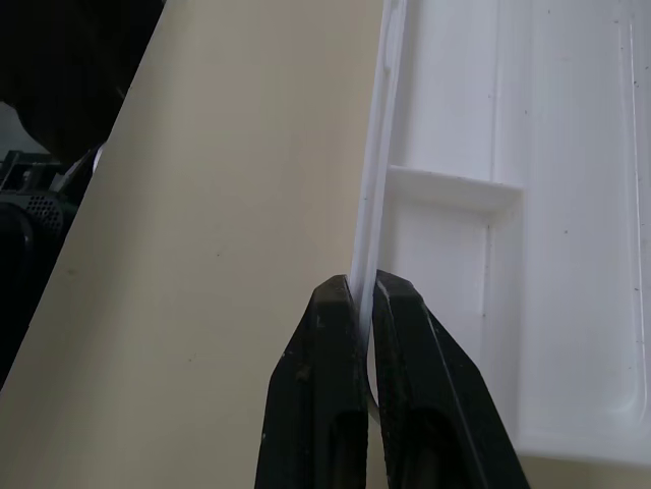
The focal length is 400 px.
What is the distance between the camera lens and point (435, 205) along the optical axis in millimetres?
137

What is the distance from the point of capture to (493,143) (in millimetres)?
142

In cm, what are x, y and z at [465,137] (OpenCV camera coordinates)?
(5.2, -3.9, 14.3)

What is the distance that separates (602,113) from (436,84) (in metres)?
0.061

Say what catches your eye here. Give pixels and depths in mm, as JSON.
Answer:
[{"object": "pencil case", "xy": [529, 182], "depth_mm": 137}]

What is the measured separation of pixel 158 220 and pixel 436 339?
0.144 metres

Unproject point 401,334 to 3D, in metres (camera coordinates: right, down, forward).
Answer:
(0.014, 0.016, 0.070)

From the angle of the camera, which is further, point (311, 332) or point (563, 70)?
point (563, 70)

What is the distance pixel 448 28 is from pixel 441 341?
0.445 feet

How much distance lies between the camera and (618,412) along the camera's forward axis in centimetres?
11.7

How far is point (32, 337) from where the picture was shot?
0.529ft

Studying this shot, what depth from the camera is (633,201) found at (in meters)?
0.137

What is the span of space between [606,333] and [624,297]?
14 millimetres

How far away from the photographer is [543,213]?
134 mm

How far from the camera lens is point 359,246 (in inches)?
4.03

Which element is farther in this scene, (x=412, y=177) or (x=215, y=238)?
(x=215, y=238)

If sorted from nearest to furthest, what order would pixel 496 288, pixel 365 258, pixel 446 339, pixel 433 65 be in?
pixel 446 339, pixel 365 258, pixel 496 288, pixel 433 65

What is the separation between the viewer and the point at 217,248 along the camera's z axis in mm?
167
